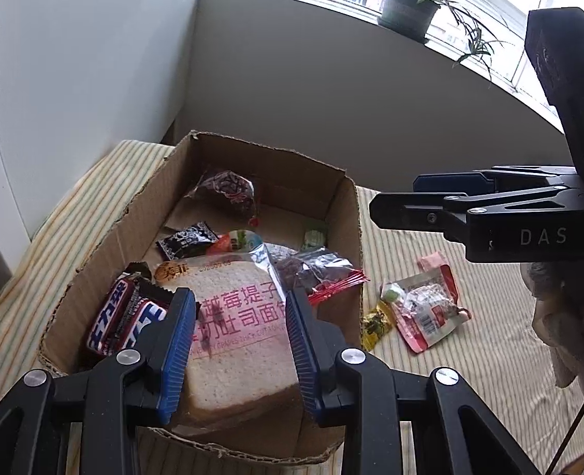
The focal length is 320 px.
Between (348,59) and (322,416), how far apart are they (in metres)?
0.763

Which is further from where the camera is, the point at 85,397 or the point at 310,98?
the point at 310,98

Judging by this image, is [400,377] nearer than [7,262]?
Yes

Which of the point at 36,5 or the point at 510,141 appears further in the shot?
the point at 510,141

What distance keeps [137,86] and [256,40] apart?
0.368 metres

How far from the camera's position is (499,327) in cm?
31.7

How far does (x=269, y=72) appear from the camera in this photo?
683 mm

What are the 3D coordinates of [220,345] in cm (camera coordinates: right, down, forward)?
(-4.0, 6.5, 17.8)

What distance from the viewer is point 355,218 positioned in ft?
0.876

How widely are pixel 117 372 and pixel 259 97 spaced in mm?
761

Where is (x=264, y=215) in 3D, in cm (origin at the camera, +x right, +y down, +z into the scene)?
(-2.7, -2.2, 32.2)

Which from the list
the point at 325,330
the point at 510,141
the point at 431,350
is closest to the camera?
the point at 325,330

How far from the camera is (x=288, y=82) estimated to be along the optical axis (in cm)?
70.2

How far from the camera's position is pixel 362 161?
2.848 feet

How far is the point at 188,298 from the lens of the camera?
0.351ft

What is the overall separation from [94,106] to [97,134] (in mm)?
36

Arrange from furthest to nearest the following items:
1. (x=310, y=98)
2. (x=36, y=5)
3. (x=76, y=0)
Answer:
(x=310, y=98) > (x=76, y=0) > (x=36, y=5)

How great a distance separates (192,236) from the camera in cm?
26.4

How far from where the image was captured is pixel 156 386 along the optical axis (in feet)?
0.227

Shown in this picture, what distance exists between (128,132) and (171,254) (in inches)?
10.02

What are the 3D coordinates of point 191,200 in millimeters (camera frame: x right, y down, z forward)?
(-100, -37, 303)

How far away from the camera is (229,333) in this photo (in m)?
0.183

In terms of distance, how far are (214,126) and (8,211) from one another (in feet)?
2.222
